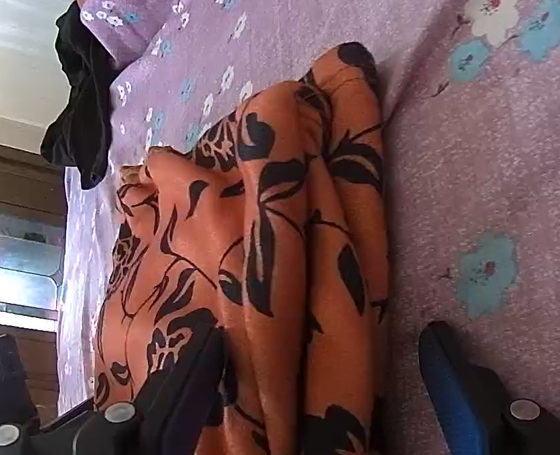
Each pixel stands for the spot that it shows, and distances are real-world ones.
### Please estimate how far the spot at pixel (13, 31) lies from the spot at pixel (523, 394).
About 137.2 cm

### Give the depth of the spot at pixel (14, 317) relative to the camera.
About 109.4 cm

### Estimate depth: the spot at pixel (175, 262).
About 17.7 cm

### Depth to the spot at pixel (321, 11), please.
About 19.8 cm

### How much further from the camera does the spot at pixel (13, 31) appear to be than the spot at pixel (161, 222)?
About 72.8 cm

